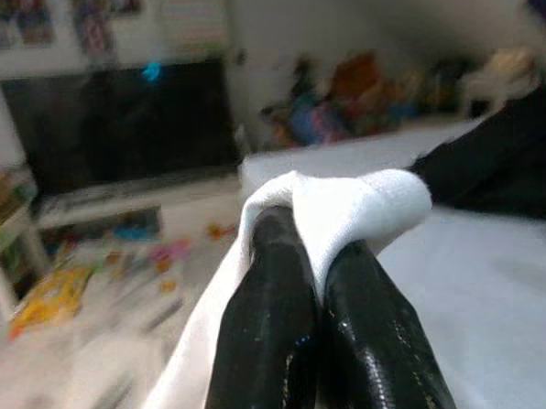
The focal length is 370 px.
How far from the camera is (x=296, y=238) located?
0.247 feet

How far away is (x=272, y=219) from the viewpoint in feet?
0.285

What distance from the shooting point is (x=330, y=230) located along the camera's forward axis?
0.073 meters

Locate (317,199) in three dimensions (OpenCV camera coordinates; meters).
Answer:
(0.010, -0.001, 0.084)

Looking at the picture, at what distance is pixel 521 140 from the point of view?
1.383 ft

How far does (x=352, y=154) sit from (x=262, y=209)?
0.803 metres

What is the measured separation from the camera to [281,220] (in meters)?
0.085

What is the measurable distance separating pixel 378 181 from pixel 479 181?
0.429 metres

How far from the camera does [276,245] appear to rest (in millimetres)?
71

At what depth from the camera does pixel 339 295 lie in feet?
0.205

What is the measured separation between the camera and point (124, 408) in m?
1.102

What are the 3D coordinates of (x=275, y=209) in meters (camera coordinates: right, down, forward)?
(0.001, 0.001, 0.094)

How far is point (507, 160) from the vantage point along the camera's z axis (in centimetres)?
42.8

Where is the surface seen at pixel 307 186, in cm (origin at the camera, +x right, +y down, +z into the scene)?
(0.8, -0.4, 9.1)

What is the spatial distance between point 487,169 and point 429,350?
17.62 inches
